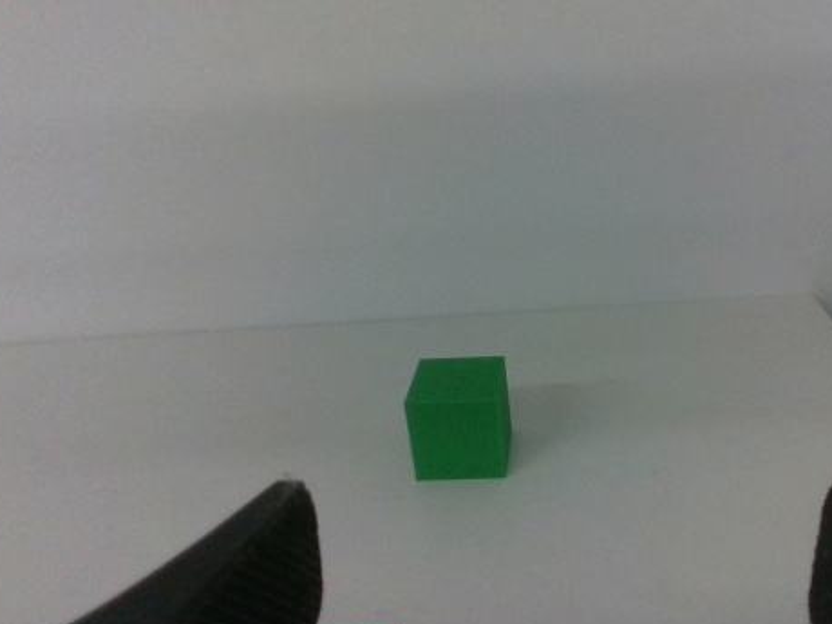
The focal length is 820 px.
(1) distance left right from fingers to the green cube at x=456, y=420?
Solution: left 1.6 inches
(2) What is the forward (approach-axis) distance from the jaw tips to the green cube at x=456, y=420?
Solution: 11.4 inches
